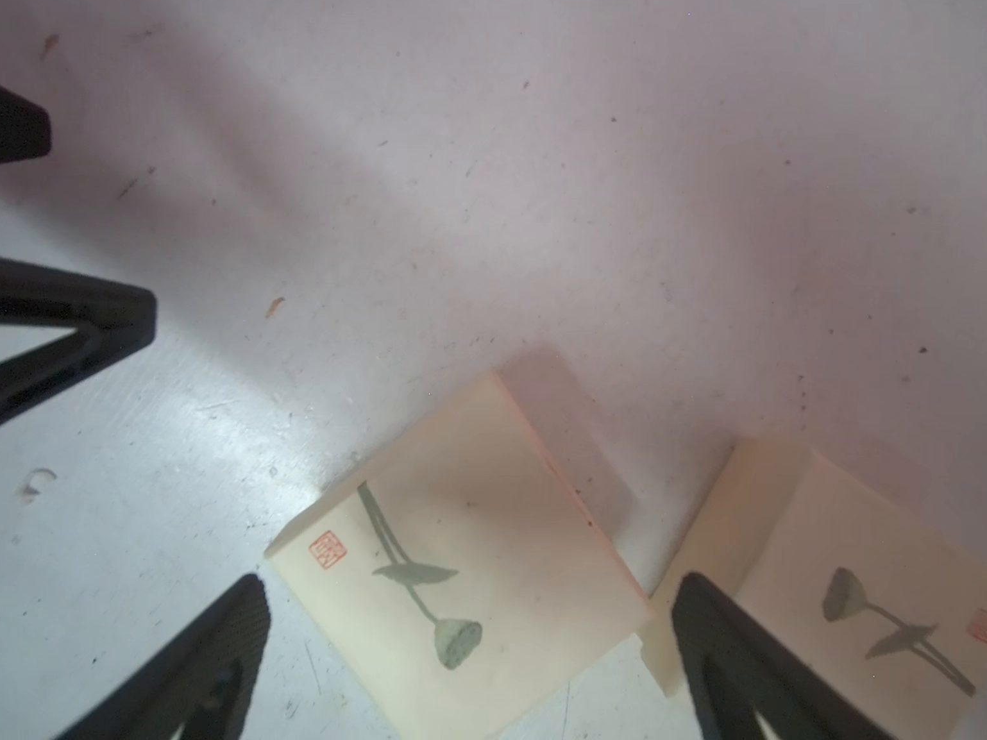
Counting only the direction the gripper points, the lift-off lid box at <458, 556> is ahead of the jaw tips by 3.1 cm.
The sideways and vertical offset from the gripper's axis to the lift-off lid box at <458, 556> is 0.5 cm left and 2.4 cm down.
